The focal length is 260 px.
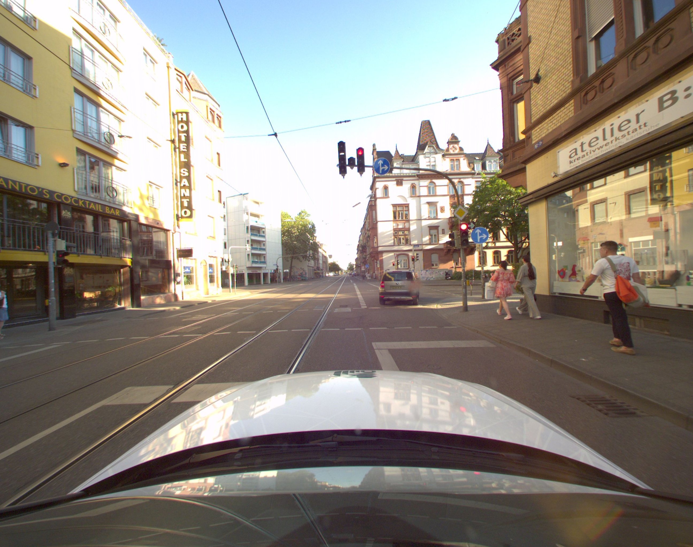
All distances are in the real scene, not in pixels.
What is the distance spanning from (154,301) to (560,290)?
20209 millimetres

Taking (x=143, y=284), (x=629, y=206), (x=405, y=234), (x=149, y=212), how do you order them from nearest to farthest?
(x=629, y=206) → (x=149, y=212) → (x=143, y=284) → (x=405, y=234)

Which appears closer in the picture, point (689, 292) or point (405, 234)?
point (689, 292)

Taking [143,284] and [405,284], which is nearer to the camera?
[405,284]

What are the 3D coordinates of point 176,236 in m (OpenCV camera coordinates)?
(-12.48, -2.49, 18.45)

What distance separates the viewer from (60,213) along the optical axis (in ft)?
37.3

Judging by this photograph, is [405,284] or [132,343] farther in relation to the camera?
[405,284]

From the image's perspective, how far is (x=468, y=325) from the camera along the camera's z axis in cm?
722

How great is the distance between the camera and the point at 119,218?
46.1ft

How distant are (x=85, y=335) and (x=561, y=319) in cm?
1348

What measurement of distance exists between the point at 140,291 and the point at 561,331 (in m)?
20.0

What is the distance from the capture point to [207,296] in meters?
21.8

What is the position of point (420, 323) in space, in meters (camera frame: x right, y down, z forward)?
(2.05, 1.51, 7.72)

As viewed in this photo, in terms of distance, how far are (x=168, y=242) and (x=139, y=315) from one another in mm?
7564

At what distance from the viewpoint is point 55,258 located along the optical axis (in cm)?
924

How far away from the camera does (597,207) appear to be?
8564 millimetres

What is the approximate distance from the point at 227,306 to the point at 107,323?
4779mm

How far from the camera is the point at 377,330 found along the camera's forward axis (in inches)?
276

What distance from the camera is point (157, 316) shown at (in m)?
11.7

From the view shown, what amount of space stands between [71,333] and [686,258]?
15.8 m

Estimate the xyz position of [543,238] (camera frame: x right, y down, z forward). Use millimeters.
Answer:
(5489, -933, 7397)

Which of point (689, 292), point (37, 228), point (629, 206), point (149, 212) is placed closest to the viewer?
point (689, 292)

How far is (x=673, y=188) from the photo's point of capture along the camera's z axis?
7.38 m
